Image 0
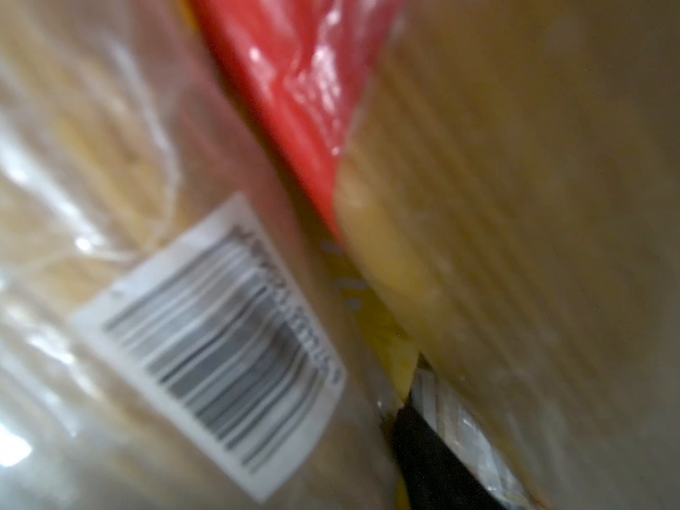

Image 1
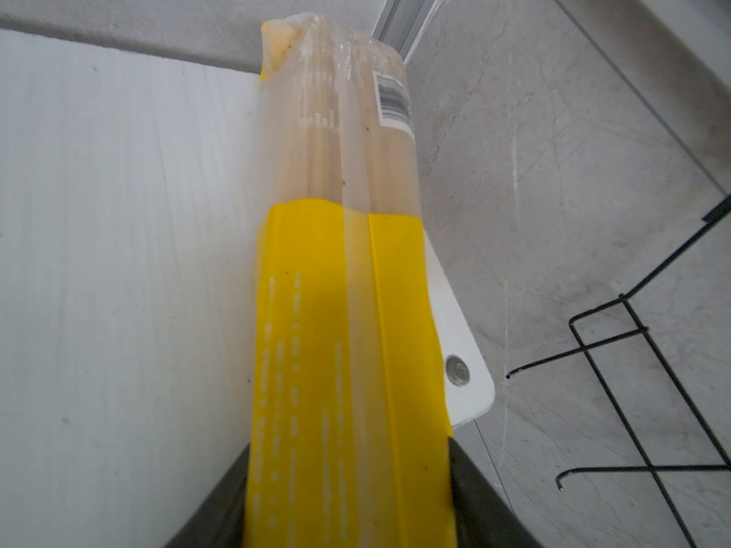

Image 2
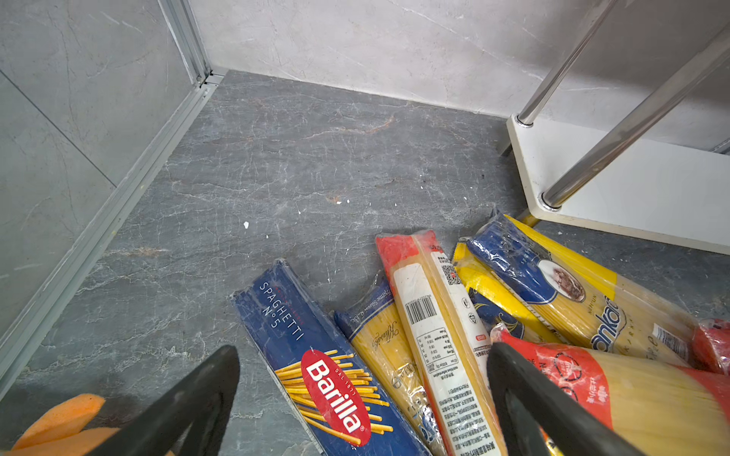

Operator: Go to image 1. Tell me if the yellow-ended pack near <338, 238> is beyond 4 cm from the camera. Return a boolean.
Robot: true
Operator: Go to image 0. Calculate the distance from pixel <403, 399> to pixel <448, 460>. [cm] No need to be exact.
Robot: It comes to 3 cm.
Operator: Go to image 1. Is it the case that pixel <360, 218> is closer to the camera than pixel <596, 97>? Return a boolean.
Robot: true
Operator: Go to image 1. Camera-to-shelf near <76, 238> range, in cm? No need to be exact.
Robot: Its depth is about 10 cm.
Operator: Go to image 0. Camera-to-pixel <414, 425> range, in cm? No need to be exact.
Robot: Close to 8 cm.
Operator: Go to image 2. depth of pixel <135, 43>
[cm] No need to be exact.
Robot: It's roughly 40 cm from the lens.
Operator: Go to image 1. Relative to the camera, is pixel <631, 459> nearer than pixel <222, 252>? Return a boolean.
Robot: false
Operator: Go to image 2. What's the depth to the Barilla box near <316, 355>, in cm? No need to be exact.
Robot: The camera is 24 cm from the Barilla box near <316, 355>.
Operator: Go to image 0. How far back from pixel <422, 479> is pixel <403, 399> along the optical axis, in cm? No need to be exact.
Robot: 3 cm behind.
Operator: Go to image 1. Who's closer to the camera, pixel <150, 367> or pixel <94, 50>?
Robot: That would be pixel <150, 367>.
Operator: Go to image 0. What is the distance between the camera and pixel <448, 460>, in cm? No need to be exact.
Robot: Roughly 7 cm from the viewpoint.
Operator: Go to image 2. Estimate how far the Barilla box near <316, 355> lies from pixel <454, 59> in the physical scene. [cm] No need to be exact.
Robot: They're about 53 cm apart.
